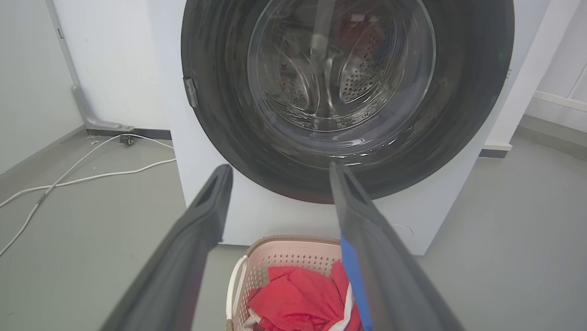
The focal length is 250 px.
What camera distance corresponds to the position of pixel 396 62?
1.388 feet

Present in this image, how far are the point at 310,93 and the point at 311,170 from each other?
0.14 meters

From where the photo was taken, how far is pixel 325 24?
1.276 ft

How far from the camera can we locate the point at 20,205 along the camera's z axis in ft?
2.46

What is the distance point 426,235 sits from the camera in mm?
614

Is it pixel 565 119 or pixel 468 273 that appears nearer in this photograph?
pixel 468 273

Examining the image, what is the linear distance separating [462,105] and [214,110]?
0.40 m

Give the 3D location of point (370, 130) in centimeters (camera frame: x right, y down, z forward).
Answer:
(15.2, -6.9, 48.8)

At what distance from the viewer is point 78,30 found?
0.88m

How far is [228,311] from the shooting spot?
384 mm

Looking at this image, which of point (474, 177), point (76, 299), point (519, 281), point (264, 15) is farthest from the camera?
point (474, 177)

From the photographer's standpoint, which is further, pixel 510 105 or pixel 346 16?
pixel 510 105

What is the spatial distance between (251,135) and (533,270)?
2.785 ft

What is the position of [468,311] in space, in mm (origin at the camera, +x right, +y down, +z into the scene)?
(408, 341, 573)

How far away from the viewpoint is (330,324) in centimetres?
43.6

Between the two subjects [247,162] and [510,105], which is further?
[510,105]

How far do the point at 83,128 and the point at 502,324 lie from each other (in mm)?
1598

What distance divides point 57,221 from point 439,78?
1045mm

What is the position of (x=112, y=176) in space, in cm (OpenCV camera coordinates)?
(-67.8, 4.3, 90.3)

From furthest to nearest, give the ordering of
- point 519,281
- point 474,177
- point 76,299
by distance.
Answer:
point 474,177 > point 519,281 > point 76,299

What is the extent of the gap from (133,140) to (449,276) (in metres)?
1.30

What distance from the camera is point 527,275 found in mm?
653

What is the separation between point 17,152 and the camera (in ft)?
2.58
